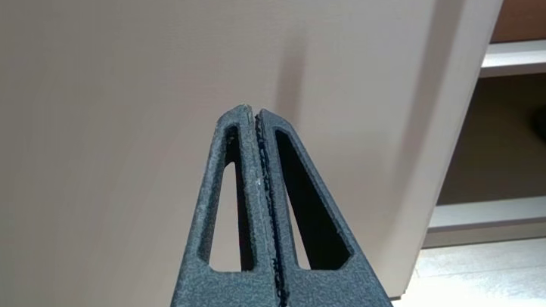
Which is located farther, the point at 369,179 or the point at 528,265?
the point at 528,265

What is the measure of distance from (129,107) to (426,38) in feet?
1.130

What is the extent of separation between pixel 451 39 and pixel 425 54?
0.105 feet

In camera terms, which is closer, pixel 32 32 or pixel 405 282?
pixel 32 32

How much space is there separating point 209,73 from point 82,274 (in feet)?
1.290

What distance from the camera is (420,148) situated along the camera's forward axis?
68.7 centimetres

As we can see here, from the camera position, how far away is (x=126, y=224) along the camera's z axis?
0.664m

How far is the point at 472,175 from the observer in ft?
3.567

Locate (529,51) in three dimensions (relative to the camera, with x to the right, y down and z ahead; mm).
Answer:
(371, -151, 765)

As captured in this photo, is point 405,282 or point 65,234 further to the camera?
point 405,282

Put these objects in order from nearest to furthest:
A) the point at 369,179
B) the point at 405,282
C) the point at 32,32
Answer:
1. the point at 32,32
2. the point at 369,179
3. the point at 405,282

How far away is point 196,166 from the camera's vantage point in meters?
0.614

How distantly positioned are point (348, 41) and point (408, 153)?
0.210 metres

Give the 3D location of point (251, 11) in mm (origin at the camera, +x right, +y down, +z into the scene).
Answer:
(-24, -145, 500)

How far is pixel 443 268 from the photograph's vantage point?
3.238ft

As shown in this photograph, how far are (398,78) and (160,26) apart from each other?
28.7 centimetres

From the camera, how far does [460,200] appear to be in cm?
104.1

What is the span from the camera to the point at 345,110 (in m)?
0.614

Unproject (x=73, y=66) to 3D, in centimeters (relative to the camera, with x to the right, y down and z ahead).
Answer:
(-21.2, -9.2, 49.3)

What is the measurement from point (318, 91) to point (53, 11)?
12.06 inches

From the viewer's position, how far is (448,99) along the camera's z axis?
64.0 centimetres

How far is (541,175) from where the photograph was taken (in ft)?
3.590

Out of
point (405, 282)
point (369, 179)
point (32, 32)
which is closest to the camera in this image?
point (32, 32)
